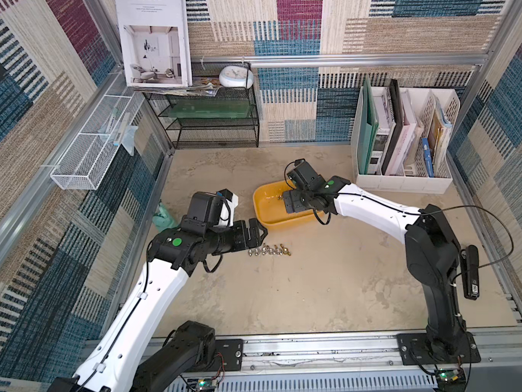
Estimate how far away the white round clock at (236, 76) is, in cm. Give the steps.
Opposite edges: (219, 76), (253, 76)
True span ≈ 10.5 cm
Span in pixels = 253 − 219 = 34 px
Focal length ≈ 290 px
Depth = focal length × true span / span in pixels = 290 × 10.5 / 34 = 89.6 cm
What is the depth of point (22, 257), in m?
0.60
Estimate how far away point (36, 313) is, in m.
0.63
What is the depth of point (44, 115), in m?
0.66
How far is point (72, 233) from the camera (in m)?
0.74
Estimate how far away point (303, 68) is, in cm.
101.0
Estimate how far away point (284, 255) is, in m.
0.92
